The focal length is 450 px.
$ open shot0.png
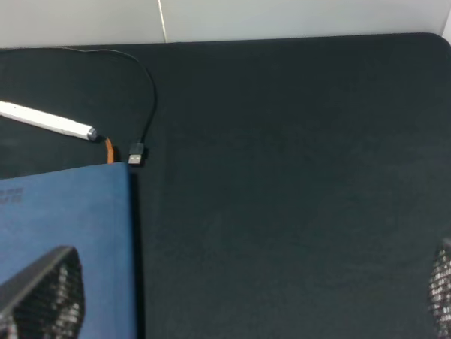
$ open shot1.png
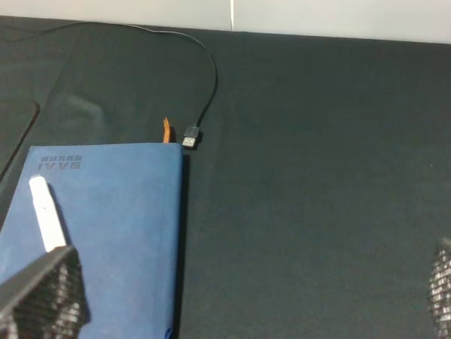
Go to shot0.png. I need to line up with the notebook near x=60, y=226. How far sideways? left 15.6 cm
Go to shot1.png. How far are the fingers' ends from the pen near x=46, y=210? approximately 32.3 cm
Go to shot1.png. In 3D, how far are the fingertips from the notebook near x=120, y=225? approximately 28.5 cm
